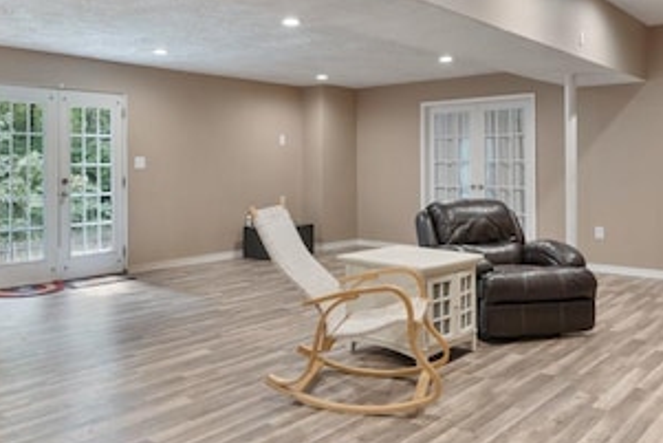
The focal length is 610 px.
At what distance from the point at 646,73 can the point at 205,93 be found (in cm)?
515

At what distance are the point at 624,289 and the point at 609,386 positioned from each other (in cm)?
292

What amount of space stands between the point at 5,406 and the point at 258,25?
3.33 m

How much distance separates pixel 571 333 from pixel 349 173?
5340 millimetres

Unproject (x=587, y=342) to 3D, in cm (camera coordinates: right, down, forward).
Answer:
(174, 81, 435)

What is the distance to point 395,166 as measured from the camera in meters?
9.02

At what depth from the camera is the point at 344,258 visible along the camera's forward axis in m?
3.87

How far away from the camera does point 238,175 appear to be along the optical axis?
8.25m

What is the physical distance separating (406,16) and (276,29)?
5.70 ft

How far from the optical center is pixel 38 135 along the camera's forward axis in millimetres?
6241

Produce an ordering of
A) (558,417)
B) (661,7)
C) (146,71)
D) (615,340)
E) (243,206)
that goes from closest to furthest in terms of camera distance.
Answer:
(558,417) < (615,340) < (661,7) < (146,71) < (243,206)

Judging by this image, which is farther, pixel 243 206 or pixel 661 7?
pixel 243 206

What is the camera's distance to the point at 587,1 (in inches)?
205

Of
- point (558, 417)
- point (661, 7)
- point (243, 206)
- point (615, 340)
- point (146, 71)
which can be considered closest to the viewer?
point (558, 417)

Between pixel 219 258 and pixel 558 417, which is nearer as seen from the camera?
pixel 558 417

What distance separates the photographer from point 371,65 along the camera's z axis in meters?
7.15

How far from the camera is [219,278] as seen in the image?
675 cm

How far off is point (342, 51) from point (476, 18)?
8.47 ft

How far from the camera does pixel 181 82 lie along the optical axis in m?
7.47

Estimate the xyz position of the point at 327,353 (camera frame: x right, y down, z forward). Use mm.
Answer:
(-39, 834, 4040)

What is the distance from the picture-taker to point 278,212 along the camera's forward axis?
3.52 metres

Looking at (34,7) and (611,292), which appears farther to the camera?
(611,292)

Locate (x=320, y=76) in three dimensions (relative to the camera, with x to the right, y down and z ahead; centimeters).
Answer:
(-16, -197, 803)
